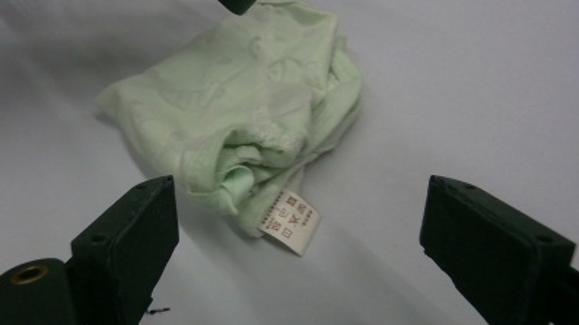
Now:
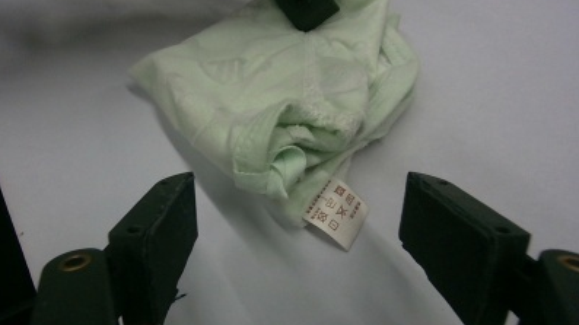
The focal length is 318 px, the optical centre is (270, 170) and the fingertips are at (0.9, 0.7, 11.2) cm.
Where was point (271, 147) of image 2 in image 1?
[219, 169]
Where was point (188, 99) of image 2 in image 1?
[146, 125]
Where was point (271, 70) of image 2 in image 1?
[225, 95]
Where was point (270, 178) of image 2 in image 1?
[220, 197]
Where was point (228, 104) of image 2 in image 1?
[185, 128]
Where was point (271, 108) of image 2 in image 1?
[218, 133]
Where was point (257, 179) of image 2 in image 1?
[208, 199]
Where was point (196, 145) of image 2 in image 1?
[156, 167]
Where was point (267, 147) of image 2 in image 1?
[215, 169]
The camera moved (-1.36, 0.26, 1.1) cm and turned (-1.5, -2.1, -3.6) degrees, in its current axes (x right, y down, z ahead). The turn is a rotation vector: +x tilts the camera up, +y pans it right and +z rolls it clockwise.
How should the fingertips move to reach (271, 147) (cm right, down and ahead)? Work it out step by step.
Match in image 1: (219, 169)
Lens distortion: small
Without the rotation = (219, 169) rotated by (1.5, 2.1, 3.6) degrees = (231, 158)
Parallax in x = 231 − 271 = -40 px
Pixels from centre = 231 − 270 = -39 px
Depth = (focal length × move right − pixels from centre × move ahead) / parallax = (318 × (-1.36) − (-39) × 1.1) / (-40) = (-432.48 − (-42.9)) / (-40) = -389.58 / (-40) = 9.7 cm
Right of the camera = (x − centre x) × depth / focal length = (271 − 270) × 9.7 / 318 = 0.0 cm
Down from the camera = (y − centre y) × depth / focal length = (147 − 170) × 9.7 / 318 = -0.7 cm
Offset = (right, down, depth) − fingertips = (0.0, -0.7, 9.7) − (0.9, 0.7, 11.2) = (-0.9, -1.4, -1.5) cm
Between the fingers? maybe
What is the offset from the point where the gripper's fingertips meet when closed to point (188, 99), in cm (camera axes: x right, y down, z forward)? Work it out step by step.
Match in image 1: (146, 125)
Lens distortion: small
Without the rotation = (146, 125) rotated by (1.5, 2.1, 3.6) degrees = (162, 110)
Parallax in x = 162 − 188 = -26 px
Pixels from centre = 162 − 270 = -108 px
Depth = (focal length × move right − pixels from centre × move ahead) / parallax = (318 × (-1.36) − (-108) × 1.1) / (-26) = (-432.48 − (-118.8)) / (-26) = -313.68 / (-26) = 12.1 cm
Right of the camera = (x − centre x) × depth / focal length = (188 − 270) × 12.1 / 318 = -3.1 cm
Down from the camera = (y − centre y) × depth / focal length = (99 − 170) × 12.1 / 318 = -2.7 cm
Offset = (right, down, depth) − fingertips = (-3.1, -2.7, 12.1) − (0.9, 0.7, 11.2) = (-4.0, -3.4, 0.9) cm
Between the fingers? no
